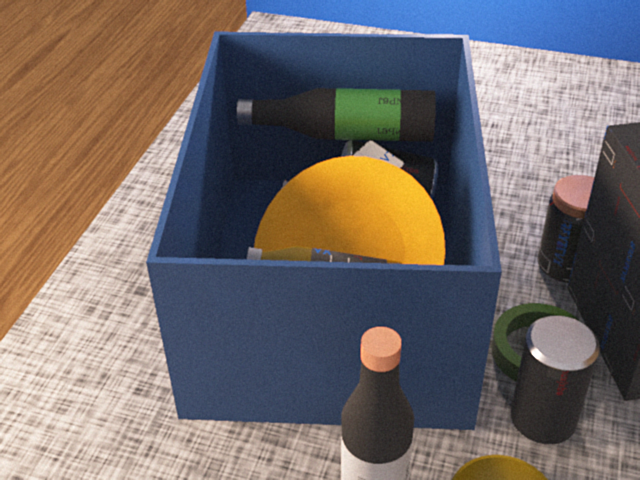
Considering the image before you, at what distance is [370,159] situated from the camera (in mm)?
903

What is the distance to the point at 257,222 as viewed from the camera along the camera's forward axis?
3.655ft

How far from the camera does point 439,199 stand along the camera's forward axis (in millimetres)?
1142

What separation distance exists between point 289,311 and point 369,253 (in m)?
0.155

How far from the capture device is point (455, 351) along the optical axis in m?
0.798

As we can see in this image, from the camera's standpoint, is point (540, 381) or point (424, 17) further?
point (424, 17)

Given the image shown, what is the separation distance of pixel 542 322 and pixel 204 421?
0.350m

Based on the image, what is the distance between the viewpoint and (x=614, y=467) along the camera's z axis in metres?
0.841

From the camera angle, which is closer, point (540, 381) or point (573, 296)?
point (540, 381)

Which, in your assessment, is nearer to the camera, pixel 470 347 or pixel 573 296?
pixel 470 347

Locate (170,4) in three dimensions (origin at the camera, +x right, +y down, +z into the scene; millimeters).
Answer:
(-555, -874, 3249)

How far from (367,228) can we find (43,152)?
1887mm

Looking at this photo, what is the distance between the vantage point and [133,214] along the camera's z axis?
113.4 cm

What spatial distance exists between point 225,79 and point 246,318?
1.312ft

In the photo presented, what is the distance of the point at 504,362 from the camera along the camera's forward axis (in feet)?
3.019

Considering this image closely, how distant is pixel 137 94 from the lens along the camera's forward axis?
2793 millimetres

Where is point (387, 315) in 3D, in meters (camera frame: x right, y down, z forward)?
(0.060, 0.067, 0.772)

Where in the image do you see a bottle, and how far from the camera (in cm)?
(348, 114), 100.8 cm
